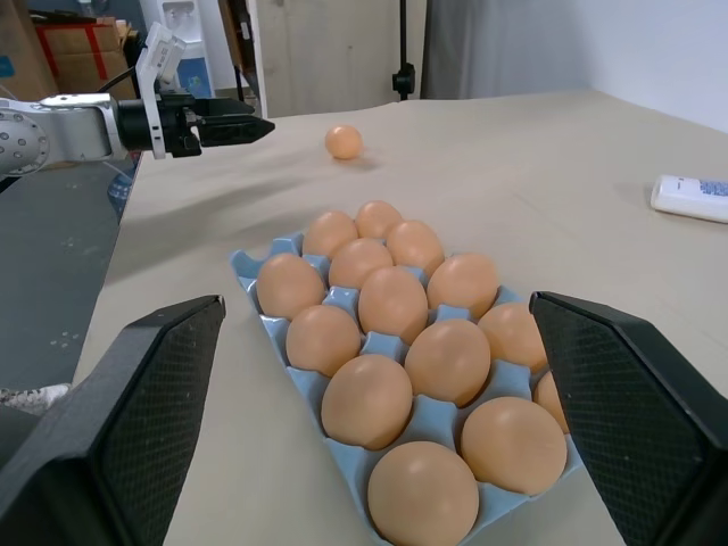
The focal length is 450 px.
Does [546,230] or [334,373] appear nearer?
[334,373]

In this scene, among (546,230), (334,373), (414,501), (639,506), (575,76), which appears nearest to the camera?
(639,506)

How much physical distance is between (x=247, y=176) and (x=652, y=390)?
52.8 cm

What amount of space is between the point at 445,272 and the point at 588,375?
196mm

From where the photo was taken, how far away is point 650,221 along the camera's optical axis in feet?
1.46

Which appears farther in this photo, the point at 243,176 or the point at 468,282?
the point at 243,176

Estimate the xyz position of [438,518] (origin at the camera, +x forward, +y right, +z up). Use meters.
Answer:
(0.163, 0.031, -0.091)

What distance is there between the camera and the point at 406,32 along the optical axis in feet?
3.53

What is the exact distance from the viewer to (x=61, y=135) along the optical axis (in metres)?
0.40

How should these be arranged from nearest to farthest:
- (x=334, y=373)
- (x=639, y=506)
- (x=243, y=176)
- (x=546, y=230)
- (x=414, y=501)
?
(x=639, y=506) < (x=414, y=501) < (x=334, y=373) < (x=546, y=230) < (x=243, y=176)

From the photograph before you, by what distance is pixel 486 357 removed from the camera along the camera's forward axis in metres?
0.22

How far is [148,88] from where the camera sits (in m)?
0.41

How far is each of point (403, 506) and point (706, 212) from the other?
0.47m

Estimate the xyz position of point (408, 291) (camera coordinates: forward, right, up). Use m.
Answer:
(0.252, 0.031, -0.013)

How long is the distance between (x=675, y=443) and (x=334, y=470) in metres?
0.20

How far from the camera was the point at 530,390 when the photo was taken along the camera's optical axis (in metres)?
0.22

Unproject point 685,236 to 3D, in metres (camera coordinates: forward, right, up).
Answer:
(0.420, 0.312, 0.030)

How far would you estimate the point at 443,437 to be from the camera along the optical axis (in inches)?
7.59

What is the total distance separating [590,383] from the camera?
8.0cm

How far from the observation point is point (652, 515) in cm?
6.4

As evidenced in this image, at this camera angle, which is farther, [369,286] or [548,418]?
[369,286]

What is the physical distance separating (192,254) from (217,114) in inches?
5.84

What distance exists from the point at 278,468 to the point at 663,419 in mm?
208
